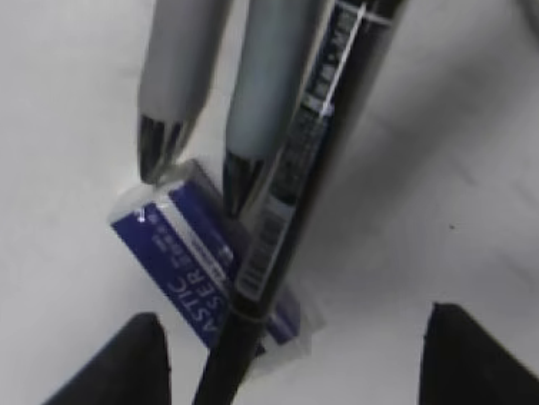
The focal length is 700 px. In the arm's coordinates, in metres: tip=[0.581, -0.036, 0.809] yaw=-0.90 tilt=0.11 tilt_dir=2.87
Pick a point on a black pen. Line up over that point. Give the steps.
Black pen: pixel (300, 173)
Where the gripper would land: (307, 250)
Error right in the picture ~ -0.001 m
Error up in the picture ~ 0.023 m
Picture right, in the arm's axes = (cos(yaw), sin(yaw)) = (cos(-0.90), sin(-0.90)) = (0.622, -0.783)
Picture up, in the arm's axes = (-sin(yaw), cos(yaw)) = (0.783, 0.622)
Move = error right * picture right + error up * picture up = -0.001 * (0.622, -0.783) + 0.023 * (0.783, 0.622) = (0.017, 0.015) m
Target = tip + move = (0.581, -0.036) + (0.017, 0.015) = (0.598, -0.021) m
Distance to move = sqrt(0.017**2 + 0.015**2) = 0.023 m
Lined up to begin with (within 0.02 m)? 0.023 >= 0.02, so no
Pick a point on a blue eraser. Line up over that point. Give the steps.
Blue eraser: pixel (209, 268)
Where the gripper would land: (307, 250)
Error right in the picture ~ -0.019 m
Error up in the picture ~ 0.001 m
Picture right, in the arm's axes = (cos(yaw), sin(yaw)) = (cos(-0.90), sin(-0.90)) = (0.622, -0.783)
Picture up, in the arm's axes = (-sin(yaw), cos(yaw)) = (0.783, 0.622)
Move = error right * picture right + error up * picture up = -0.019 * (0.622, -0.783) + 0.001 * (0.783, 0.622) = (-0.011, 0.015) m
Target = tip + move = (0.581, -0.036) + (-0.011, 0.015) = (0.570, -0.021) m
Distance to move = sqrt((-0.011)**2 + 0.015**2) = 0.019 m
Lined up to begin with (within 0.02 m)? 0.019 < 0.02, so yes
